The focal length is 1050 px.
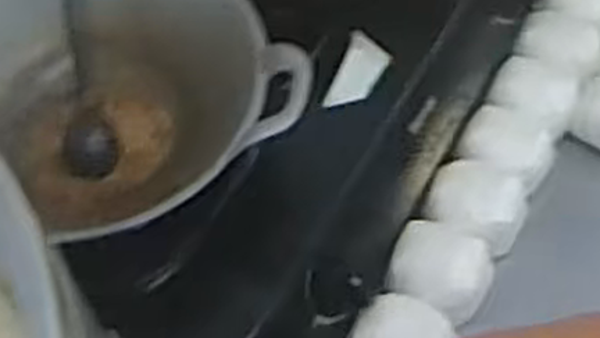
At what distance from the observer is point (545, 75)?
0.99 m

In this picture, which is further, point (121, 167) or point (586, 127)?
point (586, 127)

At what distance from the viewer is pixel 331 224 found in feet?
2.80

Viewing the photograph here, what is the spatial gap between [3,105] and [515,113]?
44.7 cm

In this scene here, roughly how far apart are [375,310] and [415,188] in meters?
0.12

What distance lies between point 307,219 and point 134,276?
14.0 cm

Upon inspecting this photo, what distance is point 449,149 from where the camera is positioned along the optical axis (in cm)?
94.7

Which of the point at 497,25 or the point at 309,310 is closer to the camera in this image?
the point at 309,310

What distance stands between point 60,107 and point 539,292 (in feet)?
1.60

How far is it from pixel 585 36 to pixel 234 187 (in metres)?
0.39

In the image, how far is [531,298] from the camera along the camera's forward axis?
103.3 cm

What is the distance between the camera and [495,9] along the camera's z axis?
99.5 cm

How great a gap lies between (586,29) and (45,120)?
51.7 cm

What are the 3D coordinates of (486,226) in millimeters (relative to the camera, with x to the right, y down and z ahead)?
(159, 49, 893)

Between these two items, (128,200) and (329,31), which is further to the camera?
(329,31)

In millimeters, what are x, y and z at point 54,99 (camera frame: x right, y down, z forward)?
(-194, -56, 864)

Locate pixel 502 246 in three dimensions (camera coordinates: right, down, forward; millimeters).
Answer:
(173, 67, 898)

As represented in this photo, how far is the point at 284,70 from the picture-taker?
0.78m

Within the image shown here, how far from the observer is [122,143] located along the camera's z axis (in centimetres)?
86.5

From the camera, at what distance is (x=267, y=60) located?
2.617 feet

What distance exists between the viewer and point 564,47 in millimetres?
1003
